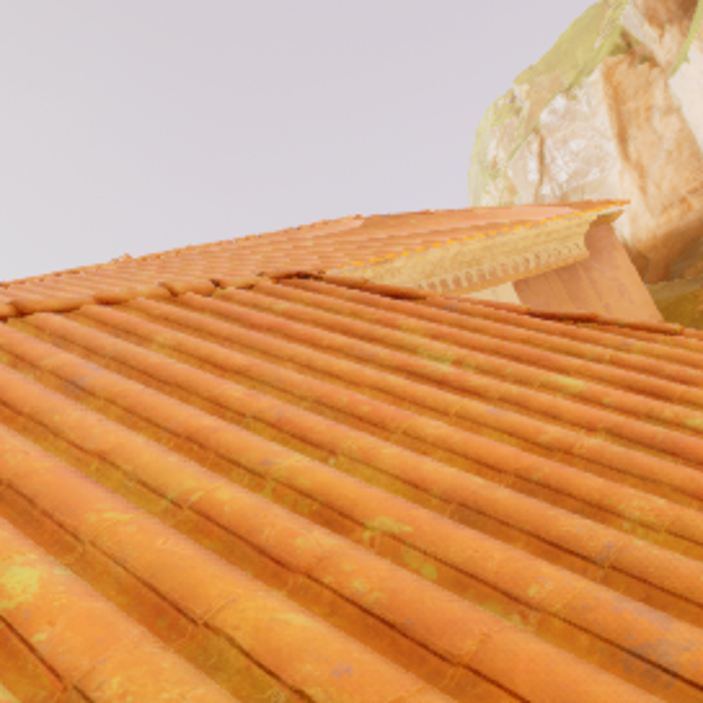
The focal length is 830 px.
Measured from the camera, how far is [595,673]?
138 cm

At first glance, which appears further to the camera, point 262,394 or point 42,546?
point 262,394

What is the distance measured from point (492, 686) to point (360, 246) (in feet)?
34.1

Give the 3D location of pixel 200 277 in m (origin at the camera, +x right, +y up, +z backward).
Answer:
(-1.92, 0.88, -10.23)

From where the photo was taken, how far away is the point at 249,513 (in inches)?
71.1

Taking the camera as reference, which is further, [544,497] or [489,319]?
[489,319]

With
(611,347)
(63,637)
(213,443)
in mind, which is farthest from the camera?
(611,347)

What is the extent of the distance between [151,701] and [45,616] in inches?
11.8

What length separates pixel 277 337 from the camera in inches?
137

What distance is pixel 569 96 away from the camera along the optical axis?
21.9 metres

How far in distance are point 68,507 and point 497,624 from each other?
3.09 feet

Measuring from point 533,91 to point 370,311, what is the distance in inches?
1620

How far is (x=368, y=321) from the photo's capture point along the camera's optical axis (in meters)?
3.84

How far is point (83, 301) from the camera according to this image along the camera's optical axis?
362 cm

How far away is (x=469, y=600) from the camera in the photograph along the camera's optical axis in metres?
1.64

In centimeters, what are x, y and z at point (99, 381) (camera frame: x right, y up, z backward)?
(-83, -10, -261)

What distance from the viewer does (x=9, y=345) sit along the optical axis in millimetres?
2950

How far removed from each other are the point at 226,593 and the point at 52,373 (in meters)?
1.50

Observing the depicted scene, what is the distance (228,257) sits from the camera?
11.7 meters

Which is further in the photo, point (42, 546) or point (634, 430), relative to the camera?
point (634, 430)

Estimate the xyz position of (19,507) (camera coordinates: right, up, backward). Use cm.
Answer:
(-77, -36, -181)

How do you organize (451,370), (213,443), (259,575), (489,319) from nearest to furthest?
(259,575)
(213,443)
(451,370)
(489,319)

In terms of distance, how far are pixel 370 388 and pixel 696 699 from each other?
1.59 m
